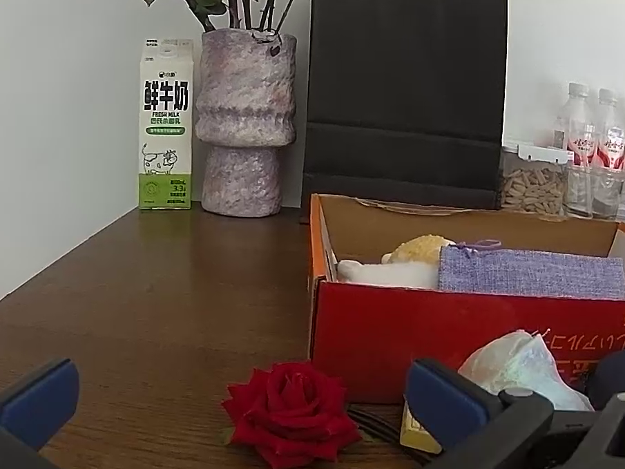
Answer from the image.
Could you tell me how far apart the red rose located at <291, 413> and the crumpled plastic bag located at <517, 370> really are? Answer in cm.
9.9 centimetres.

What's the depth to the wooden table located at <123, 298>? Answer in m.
0.408 metres.

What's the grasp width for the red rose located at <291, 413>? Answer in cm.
5.2 centimetres.

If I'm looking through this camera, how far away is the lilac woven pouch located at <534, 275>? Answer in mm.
305 millimetres.

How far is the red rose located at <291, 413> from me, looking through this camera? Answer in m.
0.216 metres.

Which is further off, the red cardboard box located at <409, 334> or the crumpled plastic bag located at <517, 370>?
The red cardboard box.

